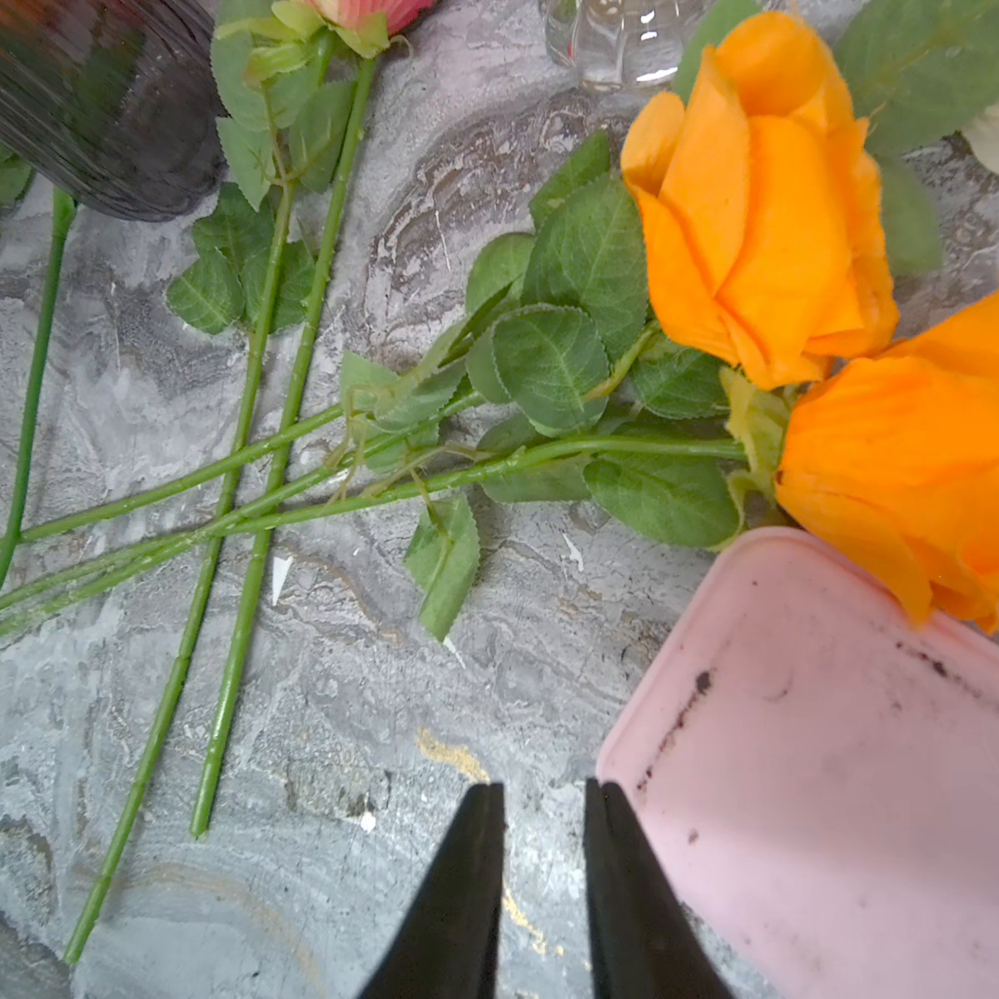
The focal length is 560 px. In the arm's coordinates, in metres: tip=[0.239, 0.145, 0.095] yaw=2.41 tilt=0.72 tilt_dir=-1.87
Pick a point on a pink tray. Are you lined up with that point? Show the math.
Pink tray: pixel (910, 820)
Going straight down, the gripper lands at: (626, 736)
Gap right in the picture ~ 0.065 m
Gap up in the picture ~ -0.012 m
Picture right, in the arm's axes = (cos(yaw), sin(yaw)) = (cos(2.41), sin(2.41)) = (-0.744, 0.668)
Picture up, in the arm's axes = (-sin(yaw), cos(yaw)) = (-0.668, -0.744)
Move = gap right * picture right + gap up * picture up = 0.065 * (-0.744, 0.668) + (-0.012) * (-0.668, -0.744) = (-0.040, 0.052) m
Goal = tip + move = (0.239, 0.145) + (-0.040, 0.052) = (0.199, 0.197) m
Length of the move = sqrt((-0.040)**2 + 0.052**2) = 0.066 m
Lined up (within 0.02 m)? 0.066 >= 0.02, so no
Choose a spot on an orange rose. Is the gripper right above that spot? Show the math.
Orange rose: pixel (943, 455)
Going straight down, the gripper lands at: (626, 736)
Gap right in the picture ~ 0.070 m
Gap up in the picture ~ 0.059 m
Picture right, in the arm's axes = (cos(yaw), sin(yaw)) = (cos(2.41), sin(2.41)) = (-0.744, 0.668)
Picture up, in the arm's axes = (-sin(yaw), cos(yaw)) = (-0.668, -0.744)
Move = gap right * picture right + gap up * picture up = 0.070 * (-0.744, 0.668) + 0.059 * (-0.668, -0.744) = (-0.091, 0.003) m
Goal = tip + move = (0.239, 0.145) + (-0.091, 0.003) = (0.148, 0.148) m
Length of the move = sqrt((-0.091)**2 + 0.003**2) = 0.091 m
Lined up (within 0.02 m)? 0.091 >= 0.02, so no
